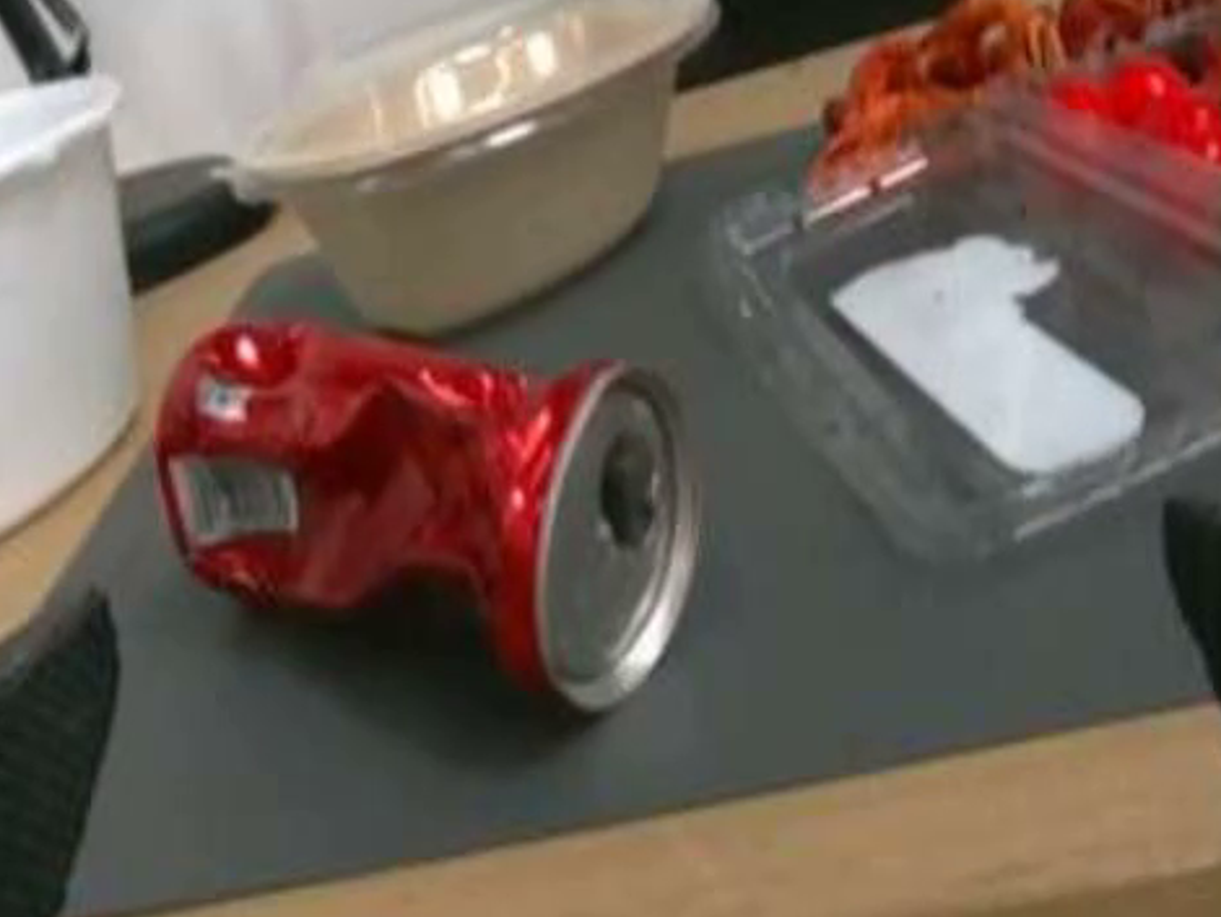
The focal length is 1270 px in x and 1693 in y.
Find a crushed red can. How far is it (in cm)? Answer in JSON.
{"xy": [424, 502], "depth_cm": 25.2}
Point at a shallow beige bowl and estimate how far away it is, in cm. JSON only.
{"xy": [489, 154], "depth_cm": 40.7}
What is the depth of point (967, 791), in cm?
20.5
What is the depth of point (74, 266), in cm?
42.1
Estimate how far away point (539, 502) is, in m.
0.228
